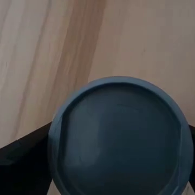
Query: Distance of the eighth can at (x=120, y=138) from the lens? Answer in a sentence.
Result: The photo places the eighth can at (x=120, y=138) at a depth of 3.3 inches.
Query: How far to the left or right of where the gripper is pointing is the eighth can at (x=120, y=138)? Answer in a sentence.
Result: In the left-right direction, the eighth can at (x=120, y=138) is displaced from the claw by 0.1 inches to the left.
